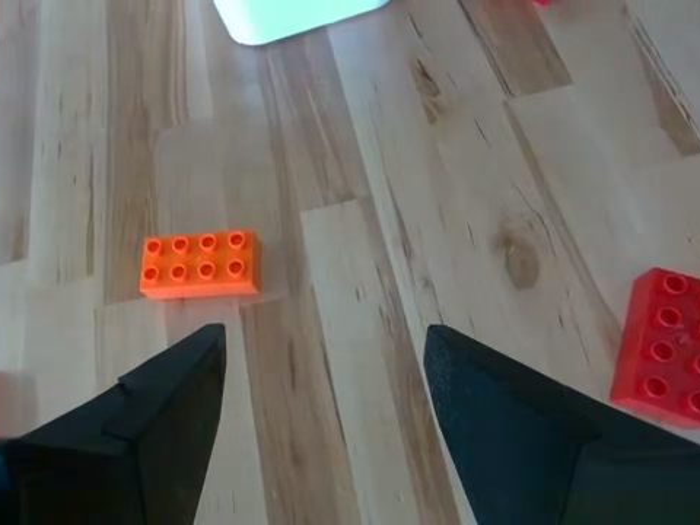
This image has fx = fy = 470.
**If someone who confuses left with right were asked to point at the object on the right here, which would they point at, the small orange rectangular plastic brick at pixel (201, 264) or the red block at pixel (671, 358)?**
The small orange rectangular plastic brick

**Is a right pan the correct fix for the small orange rectangular plastic brick at pixel (201, 264) being off-centre?**
No

**If this photo were mirrored left to right, would the red block at pixel (671, 358) end up on the right half?**
No

**Would a line sliding down from the top of the photo reach the red block at pixel (671, 358) before the small orange rectangular plastic brick at pixel (201, 264)?**
No

